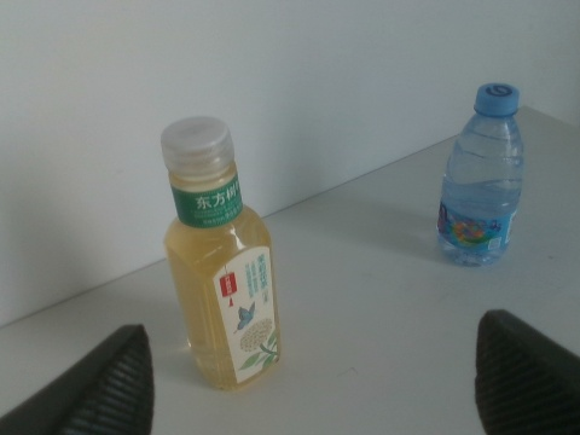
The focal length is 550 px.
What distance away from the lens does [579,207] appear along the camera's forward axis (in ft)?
1.921

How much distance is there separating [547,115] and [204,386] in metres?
0.637

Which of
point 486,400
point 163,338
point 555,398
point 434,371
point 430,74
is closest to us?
point 555,398

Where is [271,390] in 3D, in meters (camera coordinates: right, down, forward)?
(-0.015, 0.137, 0.433)

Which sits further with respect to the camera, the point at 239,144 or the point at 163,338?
the point at 239,144

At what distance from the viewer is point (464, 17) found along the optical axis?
59.5cm

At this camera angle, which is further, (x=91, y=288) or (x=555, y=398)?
(x=91, y=288)

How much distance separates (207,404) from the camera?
42.7 cm

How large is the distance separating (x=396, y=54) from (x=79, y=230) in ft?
1.185

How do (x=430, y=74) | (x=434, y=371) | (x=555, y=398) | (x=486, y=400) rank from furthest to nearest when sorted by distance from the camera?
(x=430, y=74) > (x=434, y=371) > (x=486, y=400) > (x=555, y=398)

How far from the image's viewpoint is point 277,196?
1.948 ft

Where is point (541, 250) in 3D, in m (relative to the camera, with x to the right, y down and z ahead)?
(0.247, 0.033, 0.535)

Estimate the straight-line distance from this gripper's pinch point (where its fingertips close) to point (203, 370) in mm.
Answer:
336

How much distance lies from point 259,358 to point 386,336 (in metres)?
0.113

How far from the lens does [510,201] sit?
1.527 feet

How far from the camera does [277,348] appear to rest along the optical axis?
44.5 centimetres

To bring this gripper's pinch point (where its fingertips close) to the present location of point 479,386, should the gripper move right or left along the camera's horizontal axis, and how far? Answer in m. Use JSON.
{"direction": "right", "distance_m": 0.034}

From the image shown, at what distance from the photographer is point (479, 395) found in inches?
4.59

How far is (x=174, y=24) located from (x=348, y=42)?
17.7 centimetres

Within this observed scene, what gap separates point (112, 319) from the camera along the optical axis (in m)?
0.514

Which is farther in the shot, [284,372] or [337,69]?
[337,69]

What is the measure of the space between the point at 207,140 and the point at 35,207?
23.0cm

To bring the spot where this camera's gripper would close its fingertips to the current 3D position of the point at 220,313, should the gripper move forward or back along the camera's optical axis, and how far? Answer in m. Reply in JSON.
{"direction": "forward", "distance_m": 0.253}

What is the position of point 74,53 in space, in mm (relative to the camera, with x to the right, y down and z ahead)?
(-163, -124, 419)

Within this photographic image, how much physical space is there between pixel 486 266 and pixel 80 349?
380mm

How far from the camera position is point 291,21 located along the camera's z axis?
49.6cm

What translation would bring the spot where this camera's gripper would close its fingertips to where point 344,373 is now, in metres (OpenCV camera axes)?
(0.038, 0.095, 0.321)
